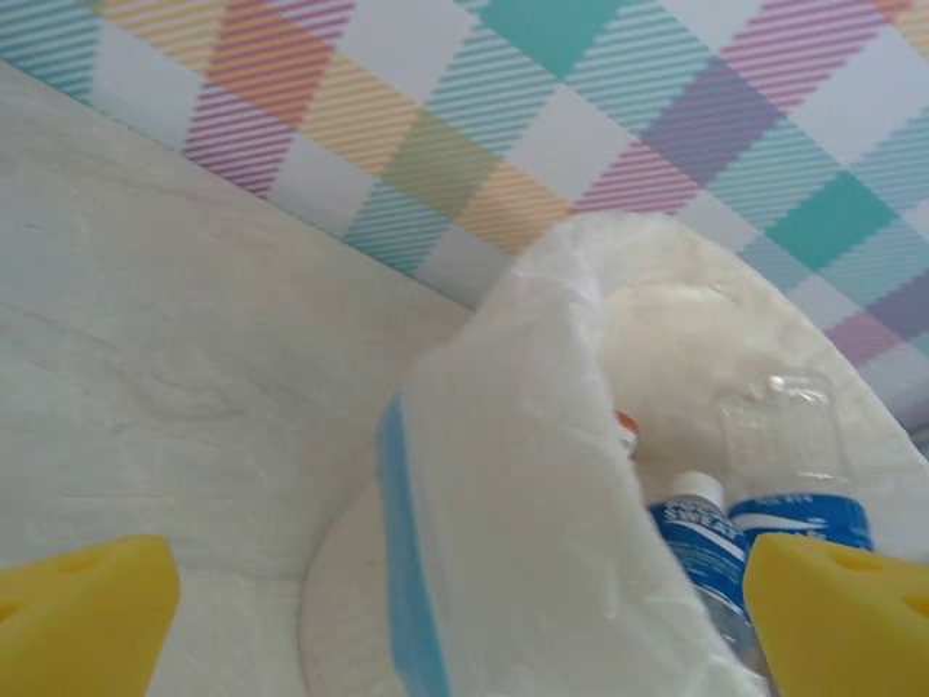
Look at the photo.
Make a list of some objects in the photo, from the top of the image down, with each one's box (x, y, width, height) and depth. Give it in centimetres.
plaid cloth: [0, 0, 929, 424], 53.0 cm
white plastic bag: [380, 215, 549, 482], 18.0 cm
plastic bottle: [720, 373, 152, 177], 35.2 cm
plastic bottle: [649, 472, 109, 196], 26.8 cm

